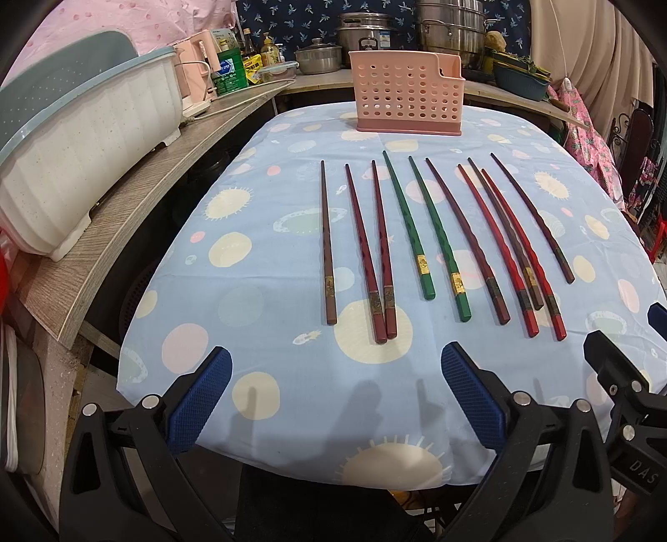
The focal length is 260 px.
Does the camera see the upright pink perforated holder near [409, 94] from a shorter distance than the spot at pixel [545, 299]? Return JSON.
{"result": false}

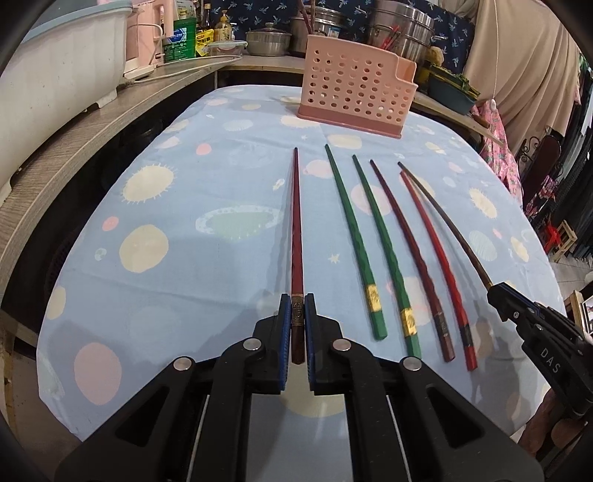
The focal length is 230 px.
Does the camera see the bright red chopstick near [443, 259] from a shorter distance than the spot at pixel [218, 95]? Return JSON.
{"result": true}

